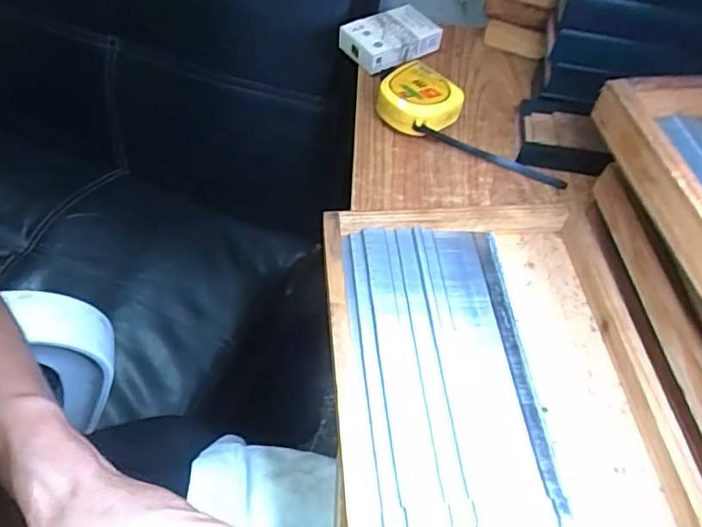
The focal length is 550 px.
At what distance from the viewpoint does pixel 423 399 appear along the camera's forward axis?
1.104 feet

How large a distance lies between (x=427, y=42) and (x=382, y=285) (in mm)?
295

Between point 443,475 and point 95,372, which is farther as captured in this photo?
point 95,372

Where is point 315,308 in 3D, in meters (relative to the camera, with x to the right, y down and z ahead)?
(-0.073, 0.092, 1.124)

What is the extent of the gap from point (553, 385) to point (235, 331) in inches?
20.20

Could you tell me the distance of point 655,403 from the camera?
33.0cm

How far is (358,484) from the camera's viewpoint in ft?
1.013

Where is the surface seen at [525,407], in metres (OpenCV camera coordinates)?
(0.110, 0.091, 0.346)

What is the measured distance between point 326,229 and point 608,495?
9.61 inches

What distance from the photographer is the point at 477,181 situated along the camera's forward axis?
46.7 cm

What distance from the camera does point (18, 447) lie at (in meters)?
0.270

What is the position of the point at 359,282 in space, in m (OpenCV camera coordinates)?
(0.006, 0.014, 0.385)

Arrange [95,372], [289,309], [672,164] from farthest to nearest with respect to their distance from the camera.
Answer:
1. [289,309]
2. [95,372]
3. [672,164]

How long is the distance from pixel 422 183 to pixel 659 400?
0.769 ft

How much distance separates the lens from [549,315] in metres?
0.388

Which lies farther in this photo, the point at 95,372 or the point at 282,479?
the point at 95,372

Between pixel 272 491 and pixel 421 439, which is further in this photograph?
pixel 272 491

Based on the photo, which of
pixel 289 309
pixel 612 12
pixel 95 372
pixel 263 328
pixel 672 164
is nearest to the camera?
pixel 672 164

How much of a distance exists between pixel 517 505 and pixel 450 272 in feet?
0.524

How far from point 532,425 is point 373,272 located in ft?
0.467

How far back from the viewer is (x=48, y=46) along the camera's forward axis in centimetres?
88.1

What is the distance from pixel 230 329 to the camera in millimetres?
777

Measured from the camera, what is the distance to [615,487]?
0.321 meters
